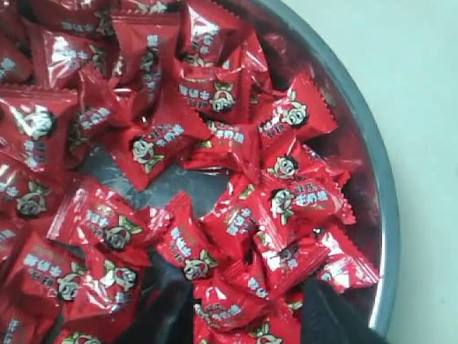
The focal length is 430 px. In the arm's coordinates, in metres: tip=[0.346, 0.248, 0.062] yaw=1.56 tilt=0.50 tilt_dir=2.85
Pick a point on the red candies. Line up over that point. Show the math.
Red candies: at (235, 221)
Spot straight below the gripper: (227, 290)
Gap right in the picture ≈ 0.005 m
Gap up in the picture ≈ 0.028 m
Picture right, in the arm's axes = (cos(yaw), sin(yaw)) = (cos(1.56), sin(1.56)) = (0.011, 1.000)
Picture up, in the arm's axes = (-sin(yaw), cos(yaw)) = (-1.000, 0.011)
Move = gap right · picture right + gap up · picture up = 0.005 · (0.011, 1.000) + 0.028 · (-1.000, 0.011) = (-0.028, 0.005) m
New position = tip + move = (0.346, 0.248) + (-0.028, 0.005) = (0.318, 0.253) m
Distance to move = √((-0.028)² + 0.005²) = 0.028 m
Lined up already (within 0.02 m)? 0.028 ≥ 0.02, so no
